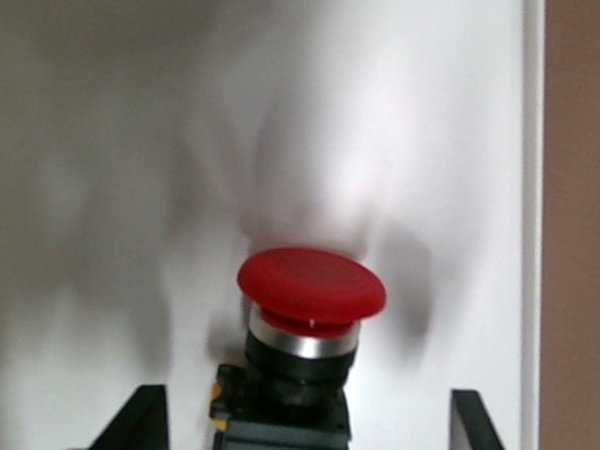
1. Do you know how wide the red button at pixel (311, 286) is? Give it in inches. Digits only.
1.5
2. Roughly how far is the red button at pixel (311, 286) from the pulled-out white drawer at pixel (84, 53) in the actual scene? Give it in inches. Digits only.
3.5
